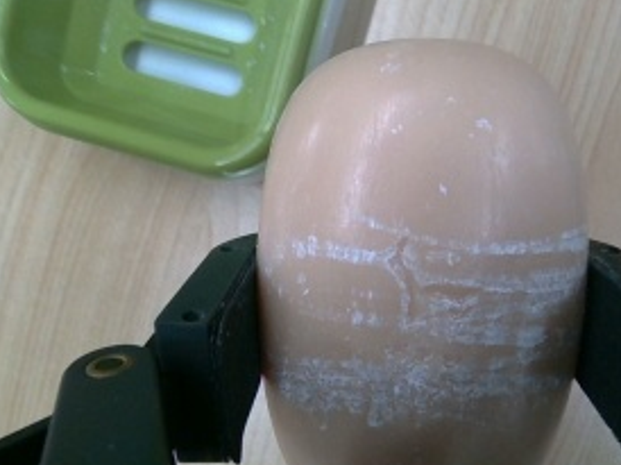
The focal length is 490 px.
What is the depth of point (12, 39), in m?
0.14
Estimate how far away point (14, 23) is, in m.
0.14
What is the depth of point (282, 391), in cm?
8.7
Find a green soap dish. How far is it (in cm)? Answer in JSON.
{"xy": [152, 73], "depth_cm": 16.2}
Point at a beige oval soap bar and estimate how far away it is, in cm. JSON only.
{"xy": [424, 227], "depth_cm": 7.4}
